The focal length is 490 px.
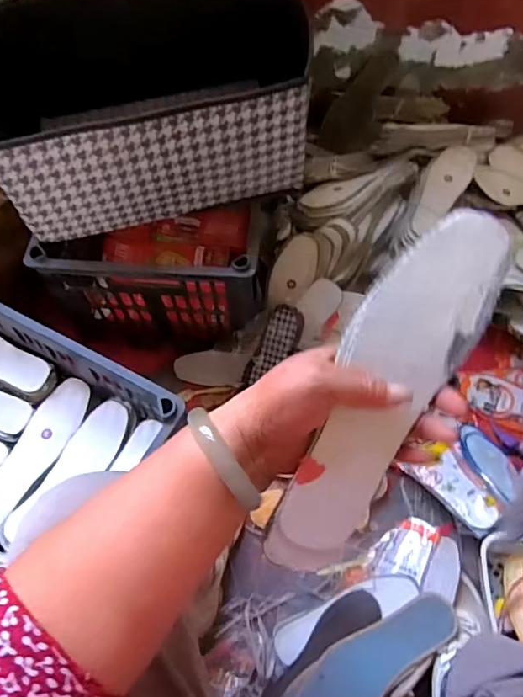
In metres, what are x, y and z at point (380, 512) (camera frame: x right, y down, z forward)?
(0.195, 0.269, 0.815)

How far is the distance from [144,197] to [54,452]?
1.257ft

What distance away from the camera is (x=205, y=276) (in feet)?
2.488

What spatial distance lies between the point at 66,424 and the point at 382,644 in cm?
54.5

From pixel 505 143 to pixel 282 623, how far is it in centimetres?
96.3

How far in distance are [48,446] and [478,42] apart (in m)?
1.116

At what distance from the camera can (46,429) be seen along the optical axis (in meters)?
0.710

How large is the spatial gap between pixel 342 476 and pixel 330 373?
0.075m

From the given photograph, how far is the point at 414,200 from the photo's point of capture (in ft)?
2.827

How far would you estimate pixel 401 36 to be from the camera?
3.237ft

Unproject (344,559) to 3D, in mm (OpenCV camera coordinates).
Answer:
(130, 330, 777)

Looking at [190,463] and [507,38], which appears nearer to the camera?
[190,463]

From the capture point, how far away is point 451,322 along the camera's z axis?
31.1 centimetres

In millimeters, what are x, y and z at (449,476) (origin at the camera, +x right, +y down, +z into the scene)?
(302, 205, 801)

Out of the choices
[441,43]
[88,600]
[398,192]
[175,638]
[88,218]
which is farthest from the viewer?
[441,43]

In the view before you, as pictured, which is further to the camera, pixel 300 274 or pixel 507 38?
pixel 507 38

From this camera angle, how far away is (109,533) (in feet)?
0.950

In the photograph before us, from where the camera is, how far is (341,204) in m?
0.823

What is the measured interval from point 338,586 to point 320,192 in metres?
0.640

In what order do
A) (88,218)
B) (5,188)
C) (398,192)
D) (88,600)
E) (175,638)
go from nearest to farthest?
(88,600), (175,638), (5,188), (88,218), (398,192)

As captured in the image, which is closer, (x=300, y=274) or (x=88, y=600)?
(x=88, y=600)

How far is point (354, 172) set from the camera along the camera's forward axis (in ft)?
2.835

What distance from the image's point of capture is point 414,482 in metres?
0.834
